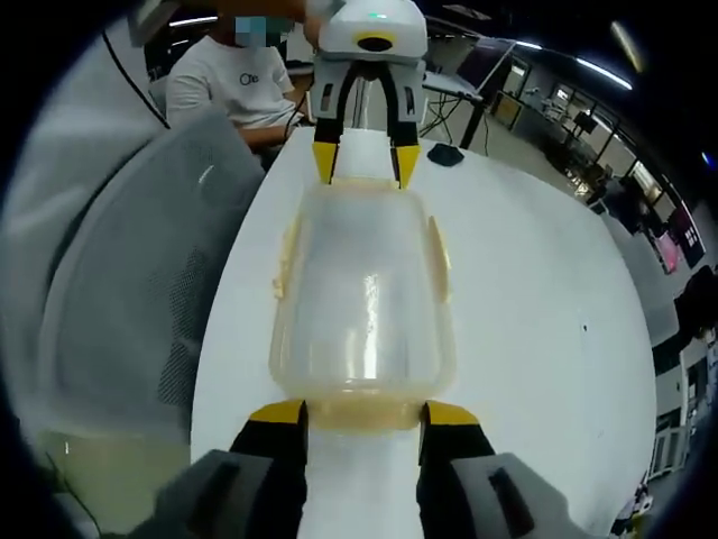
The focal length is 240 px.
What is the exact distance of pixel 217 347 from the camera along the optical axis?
21.5 centimetres

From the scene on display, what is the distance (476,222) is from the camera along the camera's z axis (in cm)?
35.9

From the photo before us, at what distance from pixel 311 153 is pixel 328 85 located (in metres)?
0.285

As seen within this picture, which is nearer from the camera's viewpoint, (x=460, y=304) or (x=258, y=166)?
(x=460, y=304)

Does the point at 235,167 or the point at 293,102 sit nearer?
the point at 235,167

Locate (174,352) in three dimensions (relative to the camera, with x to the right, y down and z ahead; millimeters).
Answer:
(-205, 73, 194)

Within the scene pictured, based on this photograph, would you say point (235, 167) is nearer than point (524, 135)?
Yes

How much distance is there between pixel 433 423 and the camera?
0.274 ft

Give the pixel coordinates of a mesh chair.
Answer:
[135, 303]

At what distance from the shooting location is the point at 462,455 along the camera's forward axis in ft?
0.190

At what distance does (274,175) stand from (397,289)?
1.013ft

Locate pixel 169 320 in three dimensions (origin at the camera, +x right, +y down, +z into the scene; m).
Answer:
(-0.210, 0.038, 0.197)

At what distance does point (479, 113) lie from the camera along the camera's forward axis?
1.928 feet

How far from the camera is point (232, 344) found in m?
0.220

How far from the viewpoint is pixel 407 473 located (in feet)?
0.574

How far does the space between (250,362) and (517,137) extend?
4.883m

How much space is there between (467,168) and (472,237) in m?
0.235

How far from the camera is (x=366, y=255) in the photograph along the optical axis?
0.223 metres
